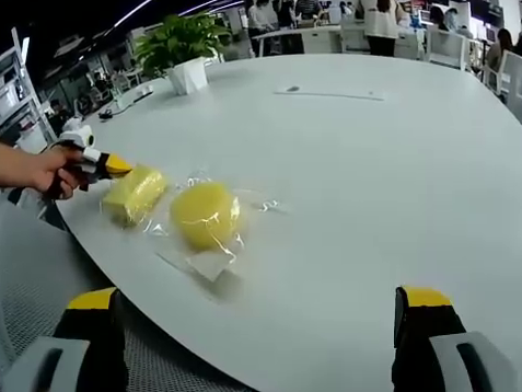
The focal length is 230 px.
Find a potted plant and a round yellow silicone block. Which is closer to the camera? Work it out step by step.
Potted plant: at (173, 52), depth ≈ 65.4 cm
Round yellow silicone block: at (205, 211), depth ≈ 24.0 cm
Comparison: 24.0 < 65.4
Answer: round yellow silicone block
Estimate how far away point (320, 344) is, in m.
0.15
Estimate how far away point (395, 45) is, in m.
1.97
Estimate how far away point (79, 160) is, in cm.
31.9
